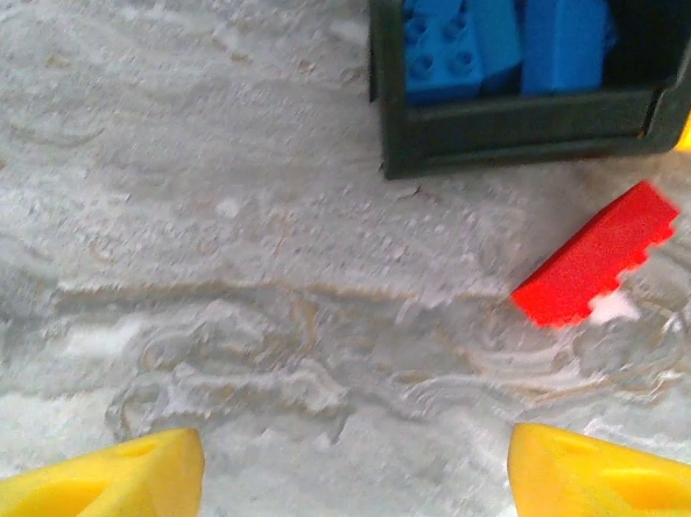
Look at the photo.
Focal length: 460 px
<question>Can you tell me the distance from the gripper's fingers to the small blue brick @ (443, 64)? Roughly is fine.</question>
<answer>0.16 m</answer>
